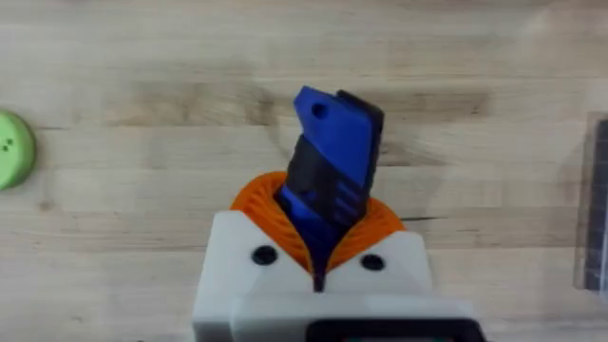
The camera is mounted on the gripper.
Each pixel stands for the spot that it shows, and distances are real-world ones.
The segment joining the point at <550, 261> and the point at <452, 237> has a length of 11.2 cm.
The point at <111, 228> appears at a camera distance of 38.2 cm.
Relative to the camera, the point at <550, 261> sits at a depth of 38.3 cm.
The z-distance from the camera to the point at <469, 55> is 37.3 cm.
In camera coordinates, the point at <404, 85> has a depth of 37.4 cm.
